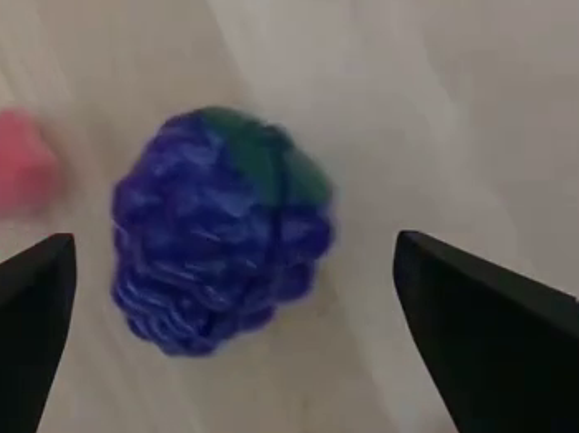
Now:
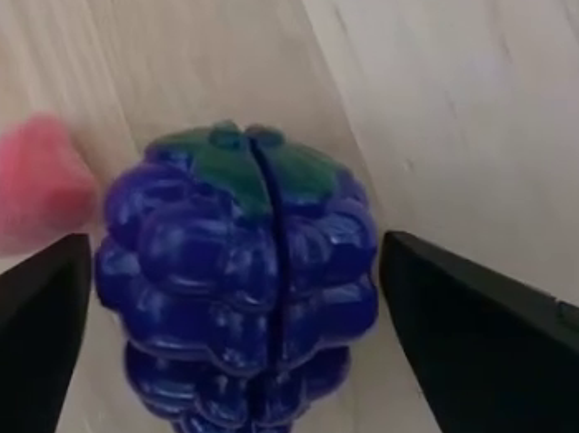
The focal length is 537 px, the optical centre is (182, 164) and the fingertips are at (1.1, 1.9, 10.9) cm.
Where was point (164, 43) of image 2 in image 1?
[106, 45]
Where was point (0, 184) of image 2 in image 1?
out of view
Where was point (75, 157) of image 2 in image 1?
[39, 140]
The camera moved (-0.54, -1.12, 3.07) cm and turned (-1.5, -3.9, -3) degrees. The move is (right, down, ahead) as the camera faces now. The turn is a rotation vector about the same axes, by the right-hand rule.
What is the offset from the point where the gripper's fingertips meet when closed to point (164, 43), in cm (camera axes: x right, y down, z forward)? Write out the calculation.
In image 1: (106, 45)
Lens distortion: small
With the camera's turn undone = (106, 45) rotated by (1.5, 3.9, 3) degrees = (149, 28)
Disparity in x = 149 - 164 = -15 px
Pixels from centre = 149 - 182 = -33 px
Depth = (focal length · move right - pixels from centre · move ahead) / disparity = (537 · (-0.54) - (-33) · 3.07) / (-15) = (-289.98 - (-101.31)) / (-15) = -188.67 / (-15) = 12.6 cm
Right of the camera = (x - centre x) · depth / focal length = (164 - 182) · 12.6 / 537 = -0.4 cm
Down from the camera = (y - centre y) · depth / focal length = (43 - 164) · 12.6 / 537 = -2.8 cm
From the fingertips = (right, down, depth) - fingertips = (-0.4, -2.8, 12.6) - (1.1, 1.9, 10.9) = (-1.5, -4.7, 1.7) cm
Between the fingers? no
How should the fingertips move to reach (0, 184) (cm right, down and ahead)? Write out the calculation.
In image 1: out of view, so can't triangulate
Estimated depth ≈ 11.1 cm
Right of the camera = (x - centre x) · depth / focal length = (0 - 182) · 11.1 / 537 = -3.8 cm
Down from the camera = (y - centre y) · depth / focal length = (184 - 164) · 11.1 / 537 = 0.4 cm
From the fingertips = (right, down, depth) - fingertips = (-3.8, 0.4, 11.1) - (1.1, 1.9, 10.9) = (-4.9, -1.5, 0.2) cm
Between the fingers? maybe
